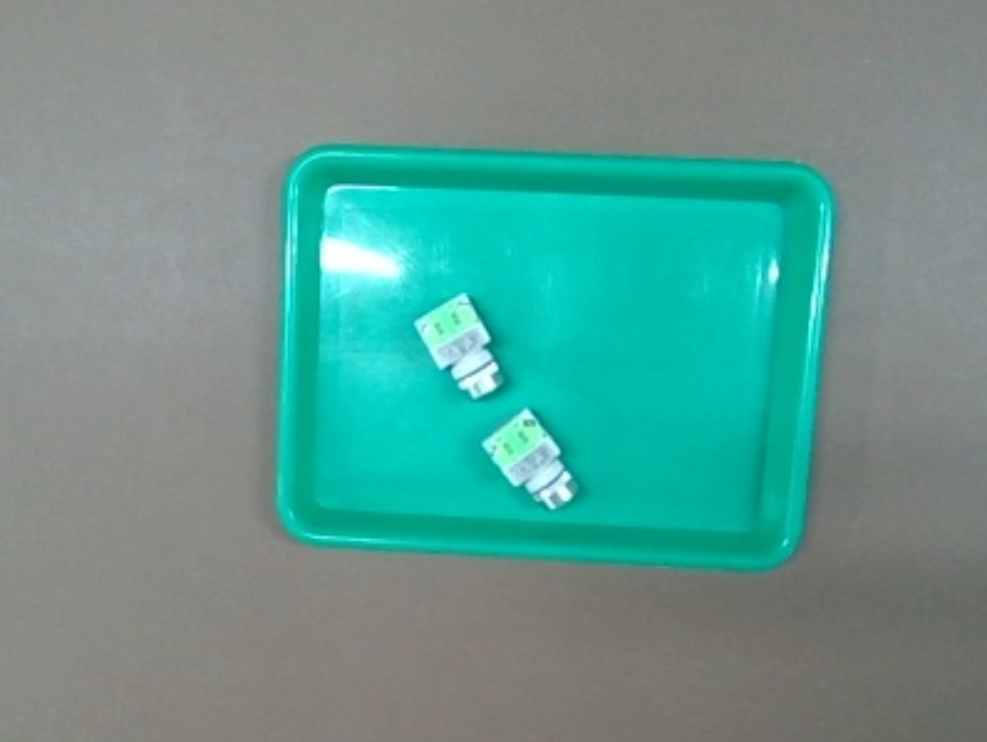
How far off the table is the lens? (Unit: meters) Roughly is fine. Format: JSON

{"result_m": 0.63}

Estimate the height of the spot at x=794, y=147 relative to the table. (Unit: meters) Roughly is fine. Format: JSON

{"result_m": 0.00}

